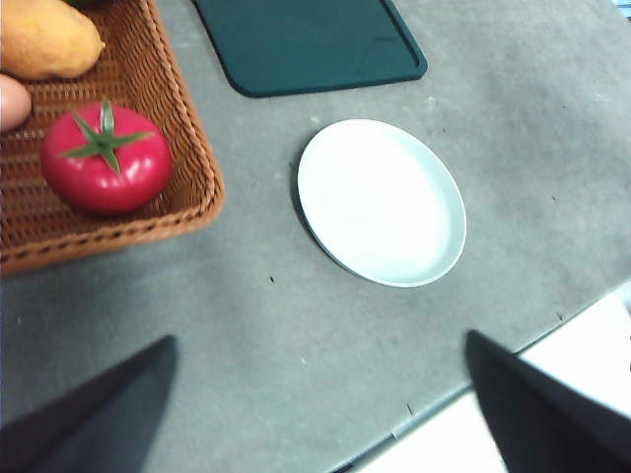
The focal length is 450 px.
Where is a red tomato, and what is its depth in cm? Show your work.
Position in the image: (119, 168)
Opposite edges: (81, 208), (130, 110)
Apparent size = sqrt((130 - 81)^2 + (208 - 110)^2) = 110 px
Real size ≈ 7.5 cm
Depth = focal length * real size / apparent size = 450 * 7.5 / 110 = 30.7 cm
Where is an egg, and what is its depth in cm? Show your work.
Position in the image: (14, 94)
Opposite edges: (15, 80), (15, 127)
Apparent size = 127 - 80 = 47 px
Real size ≈ 3.4 cm
Depth = focal length * real size / apparent size = 450 * 3.4 / 47 = 32.6 cm
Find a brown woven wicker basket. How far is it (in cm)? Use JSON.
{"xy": [136, 73], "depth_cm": 38.6}
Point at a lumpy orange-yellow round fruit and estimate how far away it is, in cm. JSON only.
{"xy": [51, 41], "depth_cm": 33.2}
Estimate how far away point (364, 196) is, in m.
0.46
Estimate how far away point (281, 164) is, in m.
0.44
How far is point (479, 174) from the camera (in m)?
0.54
